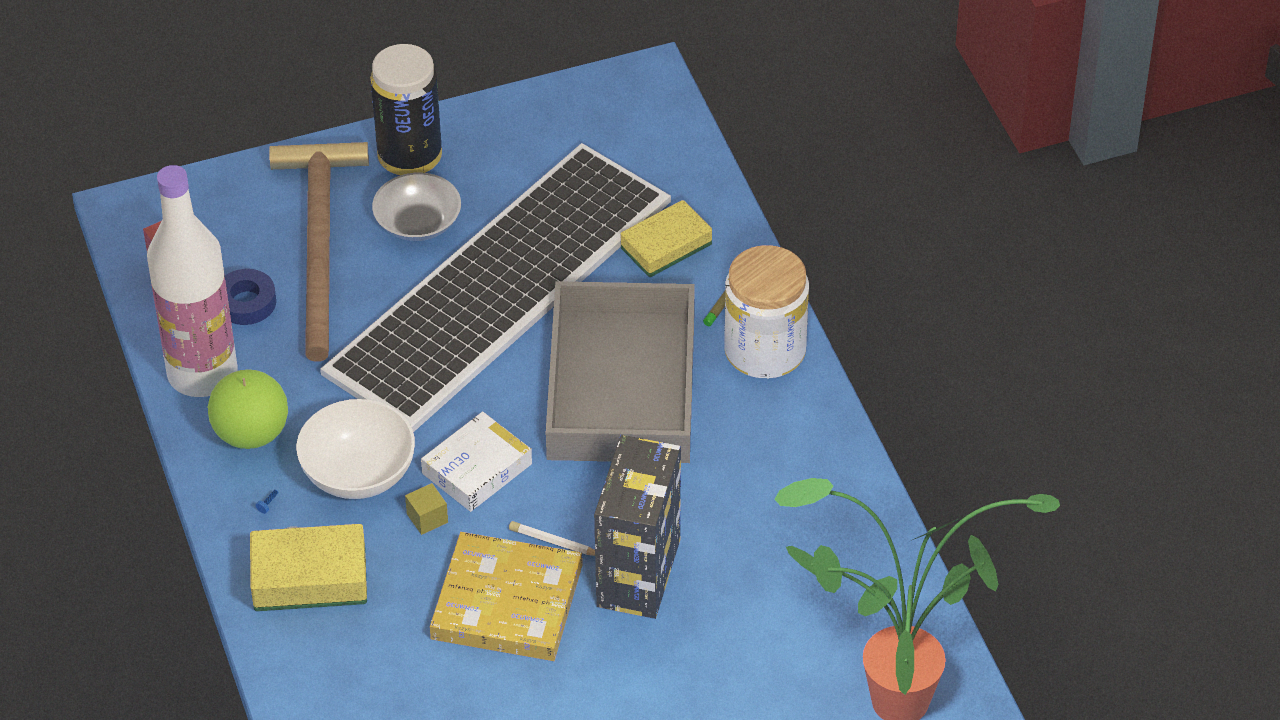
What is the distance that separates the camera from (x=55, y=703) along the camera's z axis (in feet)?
14.487

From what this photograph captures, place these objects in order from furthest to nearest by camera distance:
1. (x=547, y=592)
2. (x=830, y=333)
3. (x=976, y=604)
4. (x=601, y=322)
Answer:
(x=830, y=333) → (x=976, y=604) → (x=601, y=322) → (x=547, y=592)

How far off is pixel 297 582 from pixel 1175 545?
150.1 centimetres

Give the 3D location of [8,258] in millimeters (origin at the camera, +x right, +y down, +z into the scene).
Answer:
(-893, -144, 4915)

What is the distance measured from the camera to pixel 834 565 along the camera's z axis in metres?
3.274

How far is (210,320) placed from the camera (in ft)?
11.895

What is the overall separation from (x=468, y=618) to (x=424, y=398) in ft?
0.982

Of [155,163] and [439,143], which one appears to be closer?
[439,143]

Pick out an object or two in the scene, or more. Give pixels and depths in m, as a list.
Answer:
- tray (619, 367): 3.727 m
- bowl (416, 206): 3.882 m

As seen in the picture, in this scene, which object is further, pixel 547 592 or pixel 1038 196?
pixel 1038 196

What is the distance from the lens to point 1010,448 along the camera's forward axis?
4679 millimetres

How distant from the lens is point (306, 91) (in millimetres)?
5130

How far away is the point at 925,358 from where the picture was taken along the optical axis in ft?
15.695

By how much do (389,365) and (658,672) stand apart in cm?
48.5

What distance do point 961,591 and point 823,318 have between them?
4.919 feet

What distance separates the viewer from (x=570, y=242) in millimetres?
3828

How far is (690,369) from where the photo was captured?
12.036 ft

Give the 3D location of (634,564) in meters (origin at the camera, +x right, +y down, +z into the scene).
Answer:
(-0.005, 0.203, 3.452)
